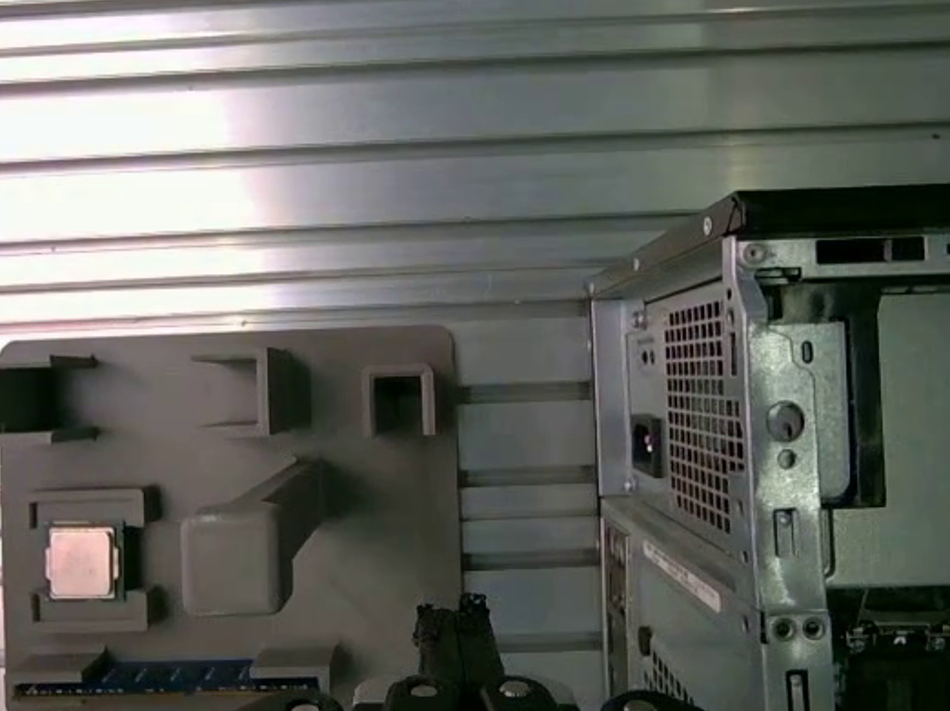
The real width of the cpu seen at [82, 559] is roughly 33 millimetres.
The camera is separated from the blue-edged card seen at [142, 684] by 318 millimetres.
